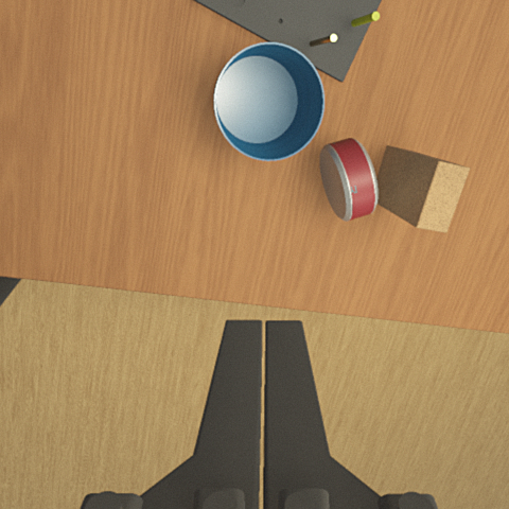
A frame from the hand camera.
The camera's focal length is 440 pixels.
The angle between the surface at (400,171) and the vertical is 0 degrees.
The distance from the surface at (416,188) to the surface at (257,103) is 188 mm.
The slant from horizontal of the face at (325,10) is 0 degrees.
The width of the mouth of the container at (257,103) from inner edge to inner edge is 100 mm.
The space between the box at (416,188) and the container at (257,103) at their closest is 109 mm.
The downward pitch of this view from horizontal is 67 degrees.
